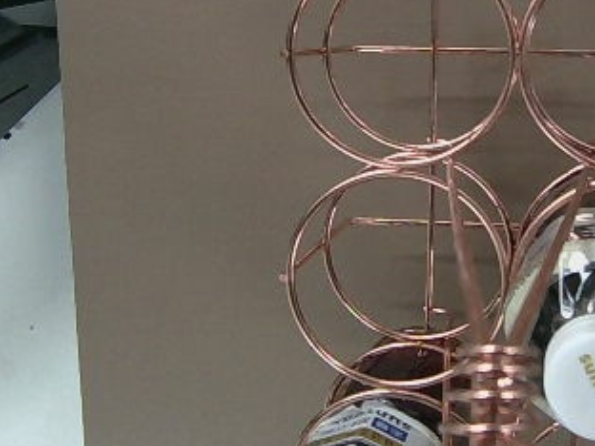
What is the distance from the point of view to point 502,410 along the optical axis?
241 millimetres

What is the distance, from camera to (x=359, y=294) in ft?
1.677

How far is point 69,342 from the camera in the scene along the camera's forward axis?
667 millimetres

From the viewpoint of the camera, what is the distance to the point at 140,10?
20.05 inches

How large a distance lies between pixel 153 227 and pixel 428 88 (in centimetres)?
17.9

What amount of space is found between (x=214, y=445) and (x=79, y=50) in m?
0.244

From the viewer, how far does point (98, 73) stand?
522 millimetres

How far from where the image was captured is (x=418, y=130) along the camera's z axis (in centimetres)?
48.6

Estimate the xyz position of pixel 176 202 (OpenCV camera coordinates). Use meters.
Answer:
(-0.069, -0.012, 0.526)

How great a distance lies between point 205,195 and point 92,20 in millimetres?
119

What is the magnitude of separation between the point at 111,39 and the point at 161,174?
82 millimetres

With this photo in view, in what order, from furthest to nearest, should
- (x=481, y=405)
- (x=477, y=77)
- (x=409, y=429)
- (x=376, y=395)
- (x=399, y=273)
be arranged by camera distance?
(x=399, y=273)
(x=477, y=77)
(x=376, y=395)
(x=409, y=429)
(x=481, y=405)

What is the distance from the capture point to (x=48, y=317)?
2.189 feet

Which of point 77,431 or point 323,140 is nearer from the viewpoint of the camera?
point 323,140

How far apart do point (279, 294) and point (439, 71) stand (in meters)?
0.158

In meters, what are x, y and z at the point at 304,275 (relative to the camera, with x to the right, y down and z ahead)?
(0.004, 0.030, 0.516)

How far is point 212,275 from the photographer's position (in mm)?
529

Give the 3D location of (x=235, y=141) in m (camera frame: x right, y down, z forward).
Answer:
(-0.035, -0.046, 0.511)

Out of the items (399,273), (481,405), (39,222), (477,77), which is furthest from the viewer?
(39,222)

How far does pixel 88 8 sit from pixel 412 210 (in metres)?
0.217

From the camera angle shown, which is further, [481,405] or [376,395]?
[376,395]

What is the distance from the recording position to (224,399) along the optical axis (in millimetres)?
542

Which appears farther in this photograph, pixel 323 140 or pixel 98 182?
pixel 98 182
